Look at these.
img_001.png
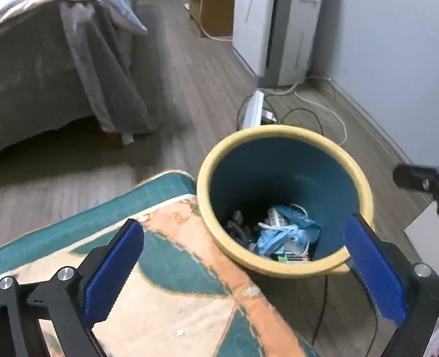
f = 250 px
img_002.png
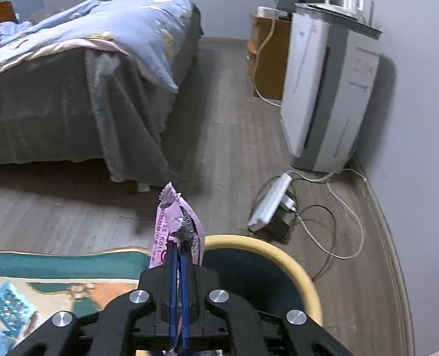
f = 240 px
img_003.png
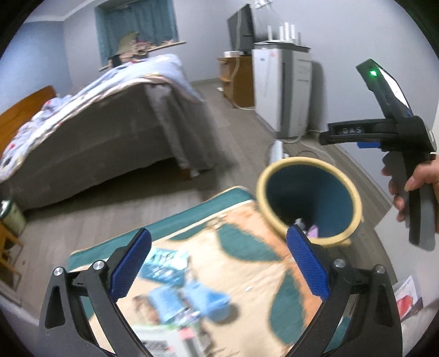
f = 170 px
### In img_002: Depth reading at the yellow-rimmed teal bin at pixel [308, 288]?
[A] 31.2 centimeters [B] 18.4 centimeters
[A] 31.2 centimeters

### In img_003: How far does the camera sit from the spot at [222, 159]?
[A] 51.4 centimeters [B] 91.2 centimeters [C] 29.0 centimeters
[B] 91.2 centimeters

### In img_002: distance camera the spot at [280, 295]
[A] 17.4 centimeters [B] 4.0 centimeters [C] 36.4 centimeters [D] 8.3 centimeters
[C] 36.4 centimeters

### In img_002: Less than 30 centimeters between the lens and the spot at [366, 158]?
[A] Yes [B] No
[B] No

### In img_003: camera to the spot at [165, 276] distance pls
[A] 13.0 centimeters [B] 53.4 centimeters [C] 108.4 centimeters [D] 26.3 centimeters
[D] 26.3 centimeters

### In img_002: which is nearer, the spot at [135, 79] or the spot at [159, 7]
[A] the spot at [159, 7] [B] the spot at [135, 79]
[B] the spot at [135, 79]

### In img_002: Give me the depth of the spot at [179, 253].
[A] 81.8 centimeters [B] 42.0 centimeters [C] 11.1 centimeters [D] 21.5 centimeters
[C] 11.1 centimeters

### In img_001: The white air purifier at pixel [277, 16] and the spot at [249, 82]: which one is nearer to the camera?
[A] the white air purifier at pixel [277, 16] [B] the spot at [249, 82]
[A] the white air purifier at pixel [277, 16]

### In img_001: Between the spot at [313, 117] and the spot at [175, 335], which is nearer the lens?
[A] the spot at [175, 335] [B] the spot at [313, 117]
[A] the spot at [175, 335]

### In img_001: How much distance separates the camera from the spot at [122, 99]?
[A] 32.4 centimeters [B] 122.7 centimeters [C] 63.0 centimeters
[C] 63.0 centimeters

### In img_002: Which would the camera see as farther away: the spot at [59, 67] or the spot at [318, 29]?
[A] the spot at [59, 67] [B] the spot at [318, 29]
[B] the spot at [318, 29]

